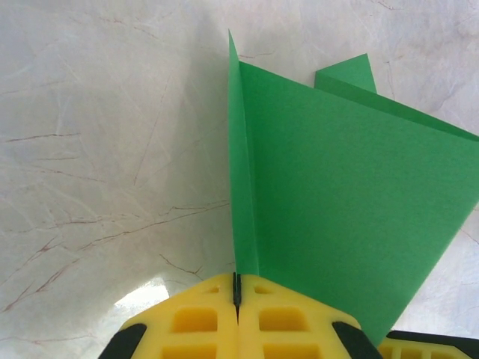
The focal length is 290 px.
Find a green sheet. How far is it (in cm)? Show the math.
Pixel: (355, 186)
Opposite edges: (228, 125), (450, 241)
Apparent size = sqrt((450 - 228)^2 + (241 - 125)^2) = 250 px
Actual size ≈ 8.0 cm
Distance from the camera = focal length * actual size / apparent size = 290 * 8.0 / 250 = 9.3 cm
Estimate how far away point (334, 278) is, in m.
0.105
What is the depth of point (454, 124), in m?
0.181
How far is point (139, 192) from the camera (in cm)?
9.5
